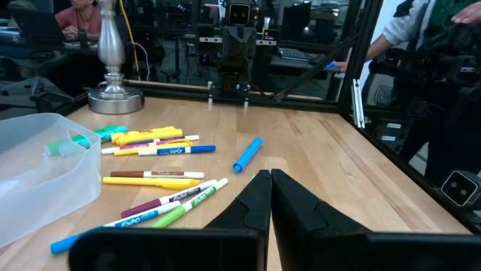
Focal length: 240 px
Question: What does the arm have to do, in the gripper's frame, to bring its fingertips to the thin markers at (x=162, y=202)? I need it in millimetres.
Answer: 117mm to the left, 134mm down, 176mm forward

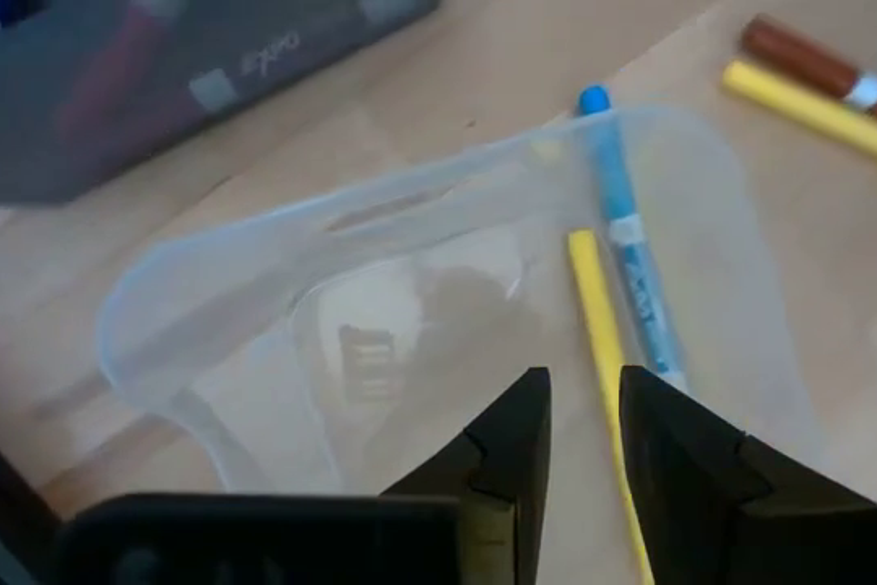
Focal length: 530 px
Question: What does the arm have to do, in the gripper's frame, to bring its fingertips to the blue marker at (x=627, y=259)? I need it in millimetres.
Answer: 29mm to the right, 3mm up, 89mm forward

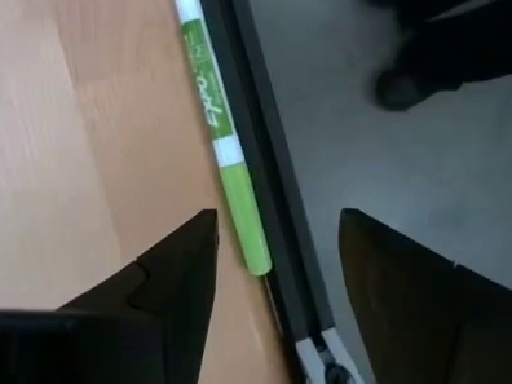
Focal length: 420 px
Question: What does the arm have to do, in the gripper's frame, to bring its fingertips to the green marker at (x=213, y=113)? I need it in millimetres.
Answer: 16mm to the left, 14mm up, 69mm forward

